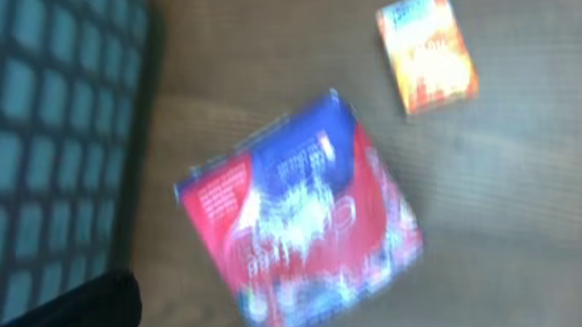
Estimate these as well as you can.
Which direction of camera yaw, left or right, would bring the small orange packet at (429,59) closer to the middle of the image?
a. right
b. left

a.

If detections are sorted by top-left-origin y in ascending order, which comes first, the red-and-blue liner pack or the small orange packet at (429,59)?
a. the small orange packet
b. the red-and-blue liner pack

a.

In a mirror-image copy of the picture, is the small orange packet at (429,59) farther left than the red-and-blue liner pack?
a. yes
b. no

a.

